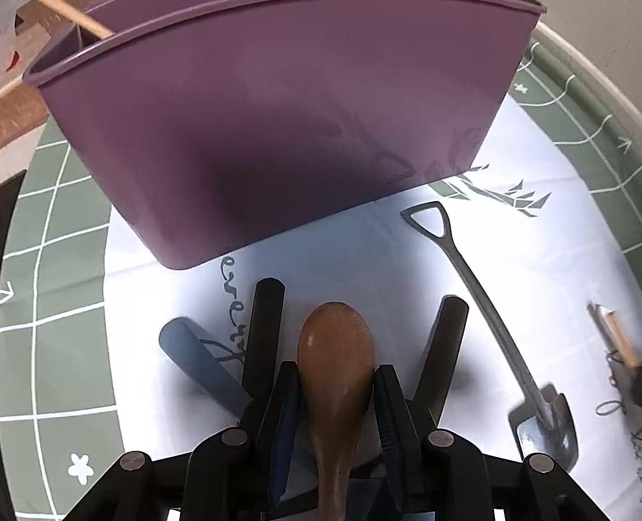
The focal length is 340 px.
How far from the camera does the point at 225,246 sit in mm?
145

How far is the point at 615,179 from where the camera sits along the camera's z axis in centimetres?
18.6

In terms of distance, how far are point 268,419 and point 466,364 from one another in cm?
8.7

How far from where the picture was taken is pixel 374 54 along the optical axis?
0.298 ft

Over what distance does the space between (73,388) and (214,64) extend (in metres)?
0.143

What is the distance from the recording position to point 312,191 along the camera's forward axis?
0.139m

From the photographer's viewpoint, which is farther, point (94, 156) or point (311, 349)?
point (311, 349)

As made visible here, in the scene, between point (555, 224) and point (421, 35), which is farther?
point (555, 224)

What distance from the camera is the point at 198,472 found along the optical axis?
2.40 inches

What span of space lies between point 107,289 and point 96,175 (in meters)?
0.071

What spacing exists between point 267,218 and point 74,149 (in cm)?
8.3

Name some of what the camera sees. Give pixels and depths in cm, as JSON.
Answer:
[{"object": "glossy brown wooden spoon", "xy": [336, 353], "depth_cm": 11.4}]

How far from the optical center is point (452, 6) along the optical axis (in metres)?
0.080

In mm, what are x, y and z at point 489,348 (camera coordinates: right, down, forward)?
(74, 38, 132)

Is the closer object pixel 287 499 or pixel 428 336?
pixel 287 499

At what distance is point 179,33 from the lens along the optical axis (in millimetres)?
63

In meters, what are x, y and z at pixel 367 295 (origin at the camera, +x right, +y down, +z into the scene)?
(0.020, 0.015, 0.142)

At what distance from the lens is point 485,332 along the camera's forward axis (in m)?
0.135
